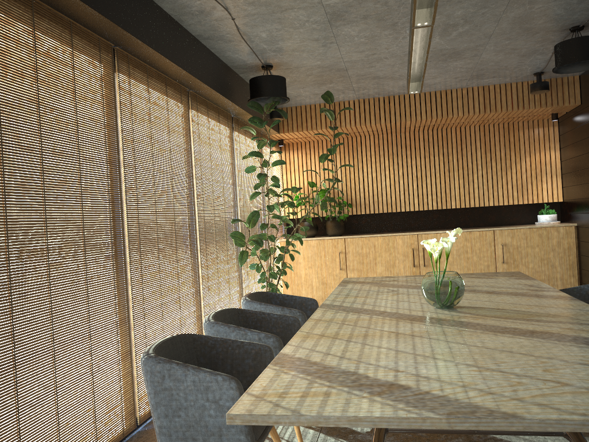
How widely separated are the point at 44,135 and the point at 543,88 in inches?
261

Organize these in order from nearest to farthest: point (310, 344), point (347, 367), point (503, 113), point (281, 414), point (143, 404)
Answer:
1. point (281, 414)
2. point (347, 367)
3. point (310, 344)
4. point (143, 404)
5. point (503, 113)

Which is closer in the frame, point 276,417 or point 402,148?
point 276,417

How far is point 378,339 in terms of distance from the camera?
2745 mm

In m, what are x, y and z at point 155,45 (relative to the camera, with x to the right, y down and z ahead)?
(-1.16, -1.45, 4.22)

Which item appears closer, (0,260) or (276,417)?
(276,417)

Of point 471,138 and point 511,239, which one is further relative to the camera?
point 471,138

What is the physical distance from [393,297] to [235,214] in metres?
3.19

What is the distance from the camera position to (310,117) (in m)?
8.46

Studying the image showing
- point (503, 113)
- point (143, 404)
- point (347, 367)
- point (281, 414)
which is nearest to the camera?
point (281, 414)

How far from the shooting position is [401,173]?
925 cm

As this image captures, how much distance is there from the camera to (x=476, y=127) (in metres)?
8.98

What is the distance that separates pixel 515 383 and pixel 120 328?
2932mm

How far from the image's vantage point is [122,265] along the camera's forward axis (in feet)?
13.1

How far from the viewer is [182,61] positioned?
4.77 m

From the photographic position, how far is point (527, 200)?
902 cm

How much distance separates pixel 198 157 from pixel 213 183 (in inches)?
19.7

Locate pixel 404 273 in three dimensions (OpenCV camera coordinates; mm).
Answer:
(1872, 885, 8670)

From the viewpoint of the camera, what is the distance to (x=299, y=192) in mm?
9672

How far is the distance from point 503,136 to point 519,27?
3.75m

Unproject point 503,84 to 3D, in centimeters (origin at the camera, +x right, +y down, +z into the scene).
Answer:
(320, -209, 782)

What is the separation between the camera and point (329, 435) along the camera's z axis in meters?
3.76

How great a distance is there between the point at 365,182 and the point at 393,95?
1793mm
